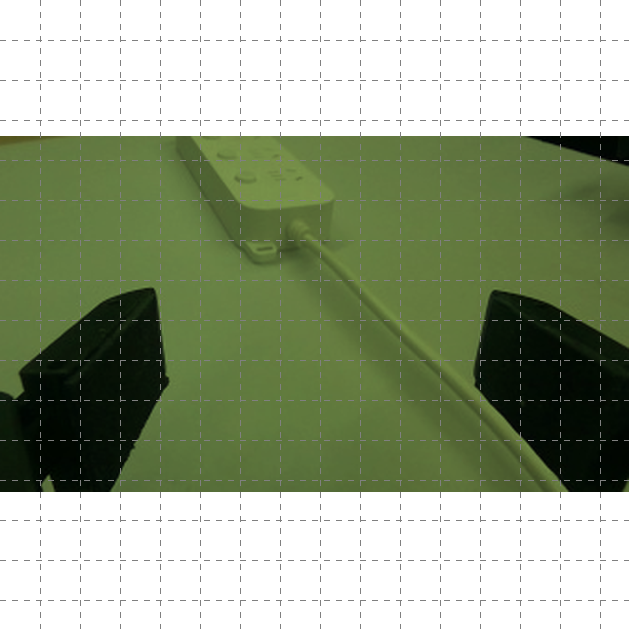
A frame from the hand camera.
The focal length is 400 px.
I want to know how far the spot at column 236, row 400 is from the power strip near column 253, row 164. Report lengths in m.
0.189
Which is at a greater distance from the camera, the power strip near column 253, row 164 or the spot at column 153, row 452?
power strip near column 253, row 164
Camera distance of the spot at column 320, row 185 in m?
0.281
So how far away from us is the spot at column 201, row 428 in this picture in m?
0.161
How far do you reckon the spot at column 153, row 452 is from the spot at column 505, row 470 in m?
0.141
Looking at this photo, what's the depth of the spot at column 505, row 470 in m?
0.165
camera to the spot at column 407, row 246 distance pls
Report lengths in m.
0.299
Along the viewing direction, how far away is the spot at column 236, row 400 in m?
0.174
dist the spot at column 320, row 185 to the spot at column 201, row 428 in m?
0.188
